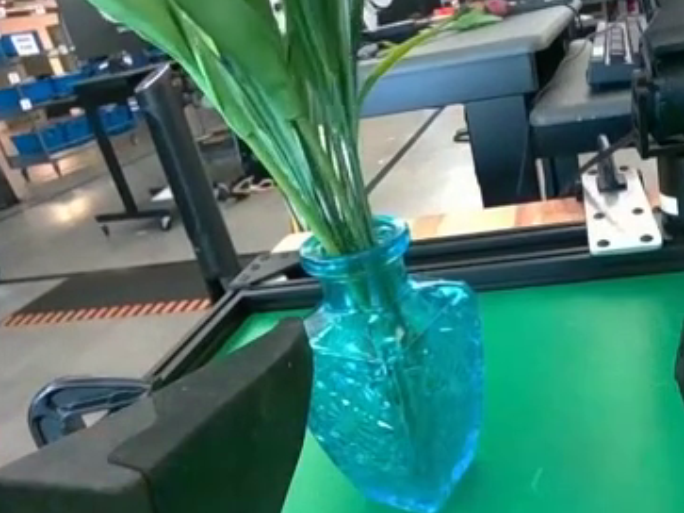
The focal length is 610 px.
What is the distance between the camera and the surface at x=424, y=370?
0.24 metres.
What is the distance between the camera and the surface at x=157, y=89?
2.17 metres.
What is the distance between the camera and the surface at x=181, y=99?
2.24 metres.
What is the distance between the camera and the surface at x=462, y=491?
0.27 metres.
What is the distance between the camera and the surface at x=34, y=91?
5.61 metres.
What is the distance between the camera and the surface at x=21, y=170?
5.69 metres.
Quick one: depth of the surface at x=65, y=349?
2.73 metres.
